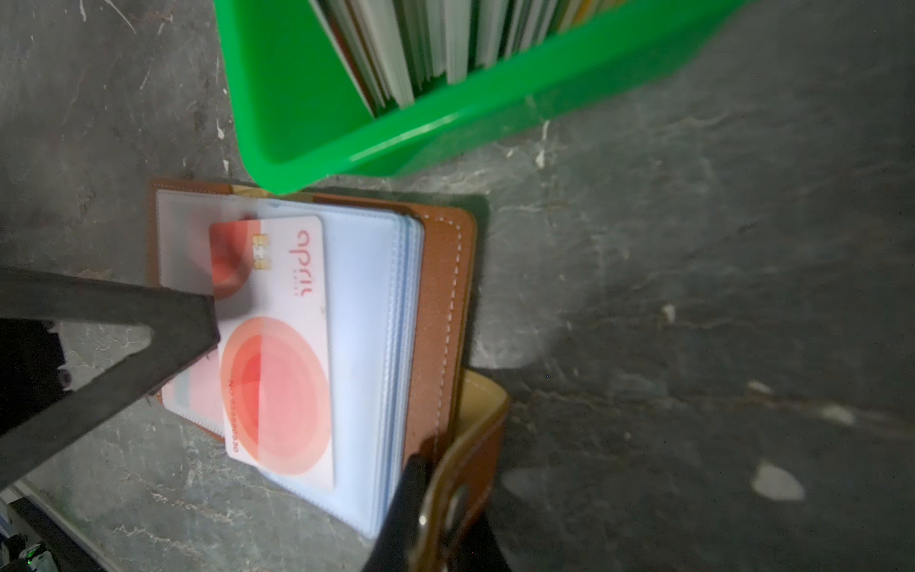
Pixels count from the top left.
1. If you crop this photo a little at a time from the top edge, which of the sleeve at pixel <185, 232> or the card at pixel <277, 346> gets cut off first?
The sleeve.
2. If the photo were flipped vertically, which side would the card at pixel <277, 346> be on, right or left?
Left.
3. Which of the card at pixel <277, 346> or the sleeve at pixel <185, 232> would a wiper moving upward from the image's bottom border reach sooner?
The card.
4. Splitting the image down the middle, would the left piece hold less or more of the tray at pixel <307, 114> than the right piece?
More.
